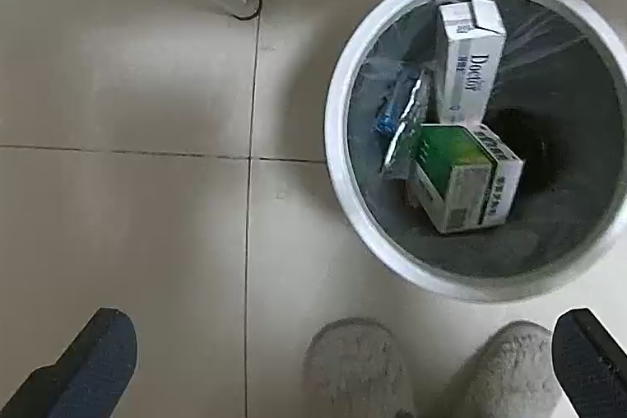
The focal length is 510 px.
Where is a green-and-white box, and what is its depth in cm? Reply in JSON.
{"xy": [463, 179], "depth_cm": 45.5}
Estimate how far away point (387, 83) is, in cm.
47.4
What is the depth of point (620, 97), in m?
0.359
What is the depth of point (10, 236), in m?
0.641
